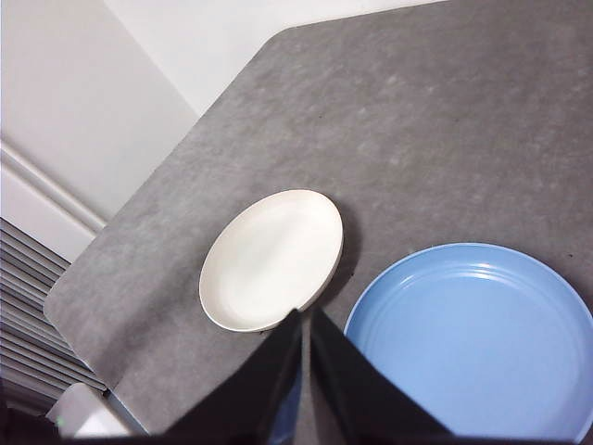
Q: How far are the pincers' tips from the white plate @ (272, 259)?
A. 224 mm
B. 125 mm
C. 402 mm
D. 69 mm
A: C.
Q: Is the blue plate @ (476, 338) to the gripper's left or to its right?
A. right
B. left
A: A.
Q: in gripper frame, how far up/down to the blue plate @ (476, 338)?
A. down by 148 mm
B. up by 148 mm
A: A.
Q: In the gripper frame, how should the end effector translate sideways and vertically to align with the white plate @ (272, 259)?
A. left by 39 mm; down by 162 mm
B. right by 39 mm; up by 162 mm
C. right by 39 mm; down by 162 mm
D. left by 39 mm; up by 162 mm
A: A.
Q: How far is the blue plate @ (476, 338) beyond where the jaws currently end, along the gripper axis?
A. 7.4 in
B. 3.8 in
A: A.
